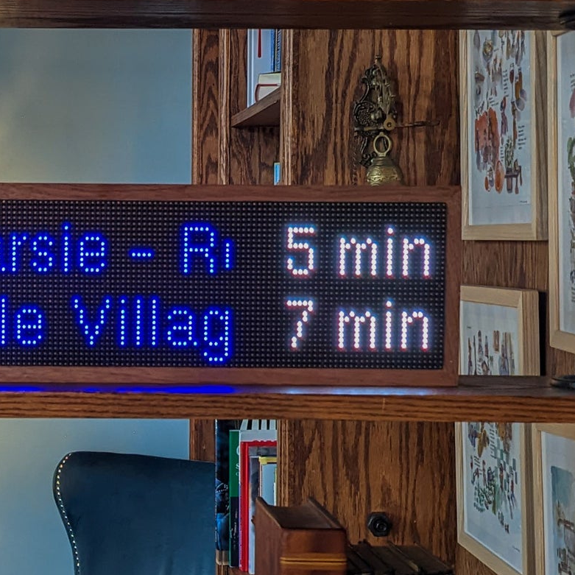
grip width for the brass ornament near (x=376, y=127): 4.5 centimetres
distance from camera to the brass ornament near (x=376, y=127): 191.4 centimetres
